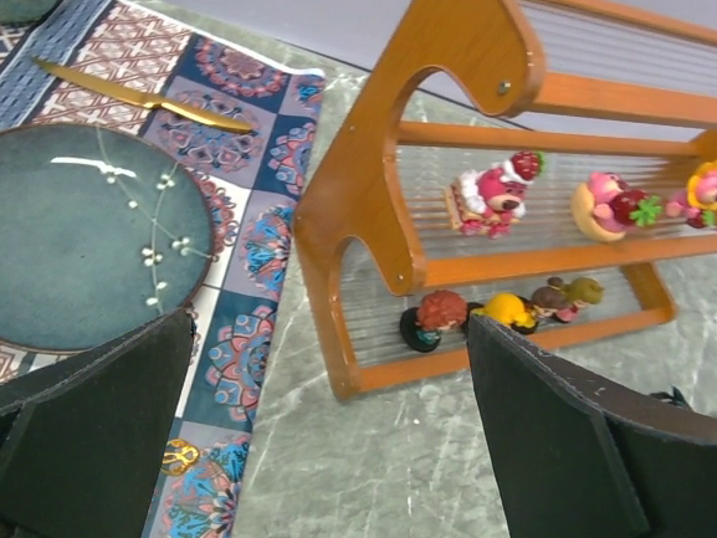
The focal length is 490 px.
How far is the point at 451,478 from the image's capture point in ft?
1.475

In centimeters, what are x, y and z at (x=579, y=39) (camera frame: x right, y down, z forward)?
(13.1, -13.6, 28.7)

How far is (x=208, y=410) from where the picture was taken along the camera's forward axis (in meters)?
0.387

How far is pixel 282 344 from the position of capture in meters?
0.440

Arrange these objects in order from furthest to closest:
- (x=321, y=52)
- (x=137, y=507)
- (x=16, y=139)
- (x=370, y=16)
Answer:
(x=321, y=52) > (x=370, y=16) > (x=16, y=139) > (x=137, y=507)

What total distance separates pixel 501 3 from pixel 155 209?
1.079 feet

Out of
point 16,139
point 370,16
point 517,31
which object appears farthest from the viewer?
point 370,16

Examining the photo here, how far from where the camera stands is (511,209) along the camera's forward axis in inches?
13.89

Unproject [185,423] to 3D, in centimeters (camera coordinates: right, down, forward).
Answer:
(-13.5, 12.0, 37.7)

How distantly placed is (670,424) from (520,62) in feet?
0.661

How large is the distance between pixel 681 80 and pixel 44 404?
15.56 inches

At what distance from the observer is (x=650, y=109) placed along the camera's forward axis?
281 mm

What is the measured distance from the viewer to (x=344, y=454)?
0.419m

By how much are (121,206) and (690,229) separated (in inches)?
23.80

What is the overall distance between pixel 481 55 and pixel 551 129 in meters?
0.584

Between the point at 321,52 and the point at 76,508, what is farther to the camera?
the point at 321,52

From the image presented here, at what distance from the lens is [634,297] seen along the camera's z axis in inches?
26.63

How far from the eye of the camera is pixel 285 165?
52.0 centimetres

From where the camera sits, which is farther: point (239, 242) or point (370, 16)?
point (370, 16)

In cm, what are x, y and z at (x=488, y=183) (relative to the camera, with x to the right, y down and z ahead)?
(9.2, -6.1, 34.4)

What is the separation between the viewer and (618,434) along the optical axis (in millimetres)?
67

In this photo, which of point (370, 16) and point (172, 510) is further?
point (370, 16)

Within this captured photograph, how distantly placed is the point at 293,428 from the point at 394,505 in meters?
0.109
